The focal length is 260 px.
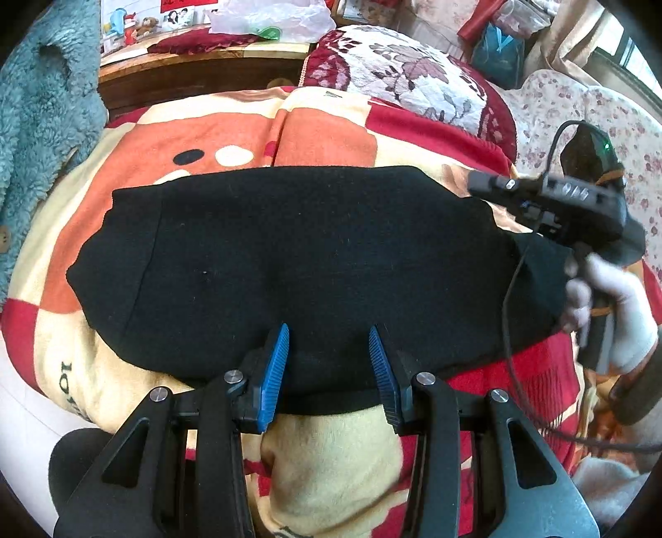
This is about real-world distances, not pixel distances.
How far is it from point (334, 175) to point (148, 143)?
0.748 ft

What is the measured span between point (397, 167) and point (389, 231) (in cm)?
5.7

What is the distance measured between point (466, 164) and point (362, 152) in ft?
0.685

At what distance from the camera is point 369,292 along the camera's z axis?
0.138m

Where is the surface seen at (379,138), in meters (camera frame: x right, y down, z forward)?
(0.059, -0.150, 0.258)

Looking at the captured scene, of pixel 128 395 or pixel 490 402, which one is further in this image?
pixel 128 395

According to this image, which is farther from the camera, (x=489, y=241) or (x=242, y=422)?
(x=489, y=241)

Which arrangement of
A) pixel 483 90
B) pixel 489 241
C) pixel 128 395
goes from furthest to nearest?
pixel 483 90 > pixel 489 241 > pixel 128 395

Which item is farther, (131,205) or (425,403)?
(131,205)

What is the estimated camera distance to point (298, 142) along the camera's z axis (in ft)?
0.725

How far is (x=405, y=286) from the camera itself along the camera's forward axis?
14.6 centimetres

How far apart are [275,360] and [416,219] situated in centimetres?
12.3

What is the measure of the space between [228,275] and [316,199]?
0.222ft

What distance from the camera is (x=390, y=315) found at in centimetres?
13.7

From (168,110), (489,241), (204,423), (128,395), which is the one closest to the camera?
(204,423)

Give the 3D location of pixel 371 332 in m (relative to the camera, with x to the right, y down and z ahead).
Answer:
(0.020, 0.029, 0.117)

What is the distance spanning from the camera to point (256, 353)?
9.4 centimetres

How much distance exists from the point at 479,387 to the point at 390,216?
145mm

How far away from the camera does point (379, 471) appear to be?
0.114m

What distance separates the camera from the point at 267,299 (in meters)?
0.127

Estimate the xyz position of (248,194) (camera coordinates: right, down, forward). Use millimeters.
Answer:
(-47, -45, 142)

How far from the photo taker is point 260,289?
128 millimetres

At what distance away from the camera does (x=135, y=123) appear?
224mm
